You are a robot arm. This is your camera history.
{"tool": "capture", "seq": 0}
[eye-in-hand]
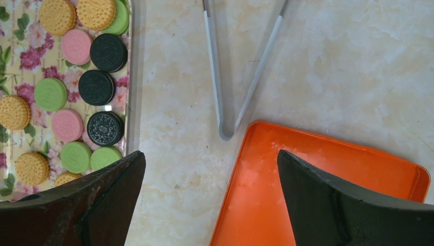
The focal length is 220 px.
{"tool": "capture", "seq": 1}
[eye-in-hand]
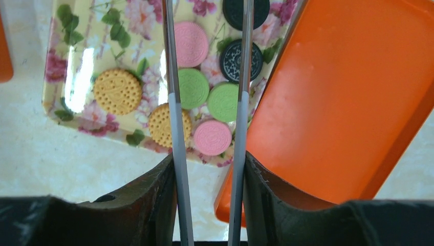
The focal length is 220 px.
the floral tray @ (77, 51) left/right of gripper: Left.
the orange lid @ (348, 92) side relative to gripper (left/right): Right.
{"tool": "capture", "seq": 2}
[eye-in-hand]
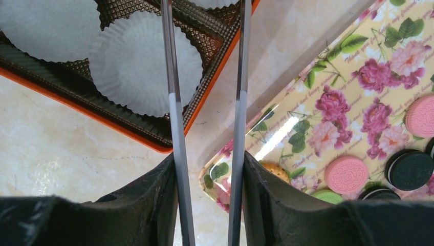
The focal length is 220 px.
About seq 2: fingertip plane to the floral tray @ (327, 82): 9.1 cm.
